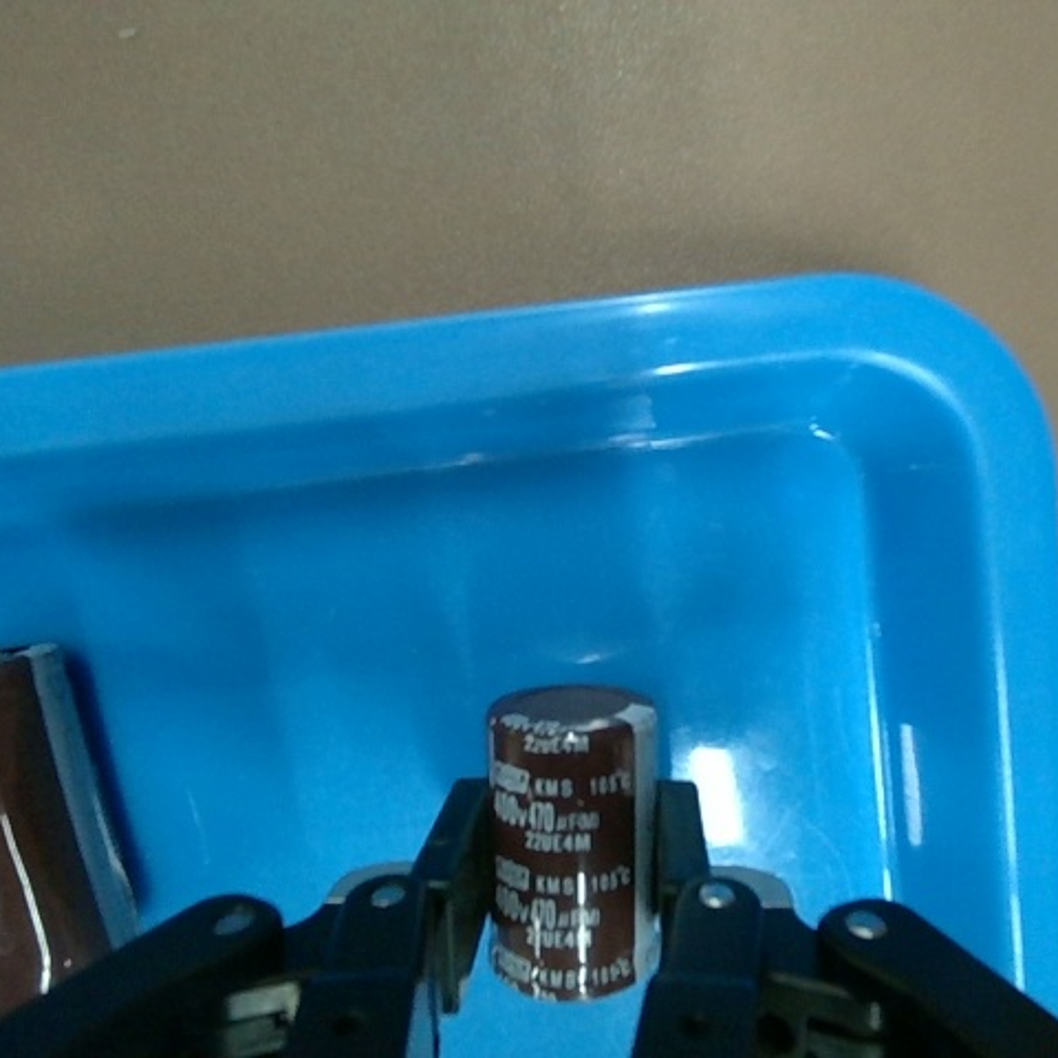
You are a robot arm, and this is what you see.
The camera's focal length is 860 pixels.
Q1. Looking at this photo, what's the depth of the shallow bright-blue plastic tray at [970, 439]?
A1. 139mm

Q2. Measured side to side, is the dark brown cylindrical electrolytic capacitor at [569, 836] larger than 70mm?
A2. no

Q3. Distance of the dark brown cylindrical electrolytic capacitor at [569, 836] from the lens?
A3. 136mm

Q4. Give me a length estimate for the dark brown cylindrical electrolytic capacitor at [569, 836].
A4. 51mm

